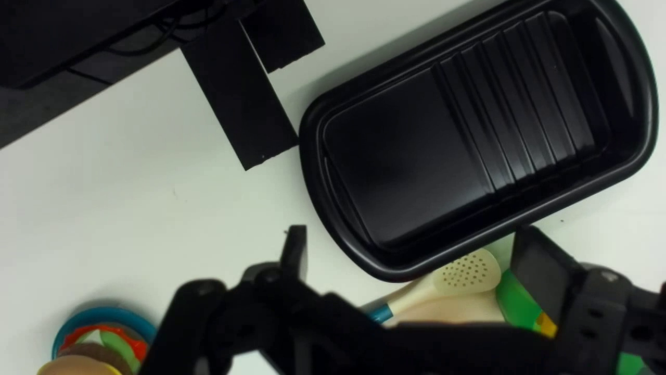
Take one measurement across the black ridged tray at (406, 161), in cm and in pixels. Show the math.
Physical size ≈ 25.5 cm
Edge pixels: (315, 207), (645, 52)
Size in pixels = √((645 - 315)² + (207 - 52)²) = 365 px
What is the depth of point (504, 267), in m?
0.317
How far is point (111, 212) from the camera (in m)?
0.309
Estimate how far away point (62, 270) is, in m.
0.316
